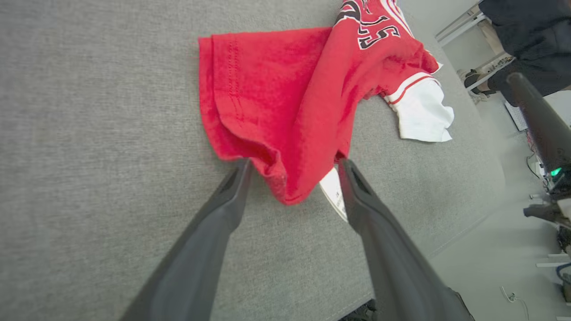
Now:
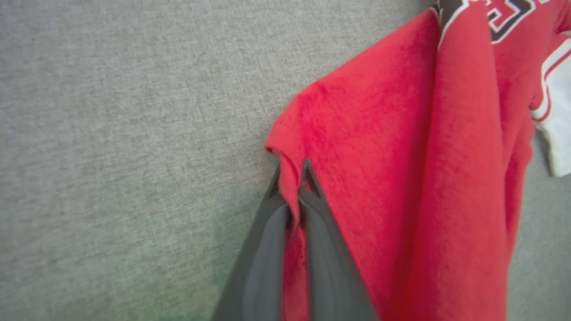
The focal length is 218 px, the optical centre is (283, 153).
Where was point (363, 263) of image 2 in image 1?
[265, 117]
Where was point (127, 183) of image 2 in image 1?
[144, 39]
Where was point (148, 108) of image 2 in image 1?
[163, 13]
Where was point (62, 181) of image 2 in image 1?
[109, 25]
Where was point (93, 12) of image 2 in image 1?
out of view
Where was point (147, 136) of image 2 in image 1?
[160, 24]
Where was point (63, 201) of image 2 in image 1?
[107, 34]
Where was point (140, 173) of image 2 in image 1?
[152, 37]
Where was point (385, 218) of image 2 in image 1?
[282, 103]
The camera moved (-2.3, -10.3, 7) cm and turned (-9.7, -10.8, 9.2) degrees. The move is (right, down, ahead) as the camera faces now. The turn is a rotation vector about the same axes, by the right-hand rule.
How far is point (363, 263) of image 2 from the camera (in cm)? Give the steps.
In image 1: (265, 117)
Lens distortion: small
With the camera's turn undone = (265, 117) rotated by (9.7, 10.8, -9.2) degrees = (297, 78)
Disparity in y = 78 − 263 = -185 px
Pixels from centre = 78 − 153 = -75 px
Depth = (focal length × move down − pixels from centre × move ahead) / disparity = (218 × (-10.3) − (-75) × 7) / (-185) = (-2245.4 − (-525)) / (-185) = -1720.4 / (-185) = 9.3 cm
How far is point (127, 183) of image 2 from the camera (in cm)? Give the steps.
In image 1: (144, 39)
Lens distortion: small
With the camera's turn undone = (144, 39) rotated by (9.7, 10.8, -9.2) degrees = (168, 24)
Disparity in y = 24 − 183 = -159 px
Pixels from centre = 24 − 153 = -129 px
Depth = (focal length × move down − pixels from centre × move ahead) / disparity = (218 × (-10.3) − (-129) × 7) / (-159) = (-2245.4 − (-903)) / (-159) = -1342.4 / (-159) = 8.4 cm
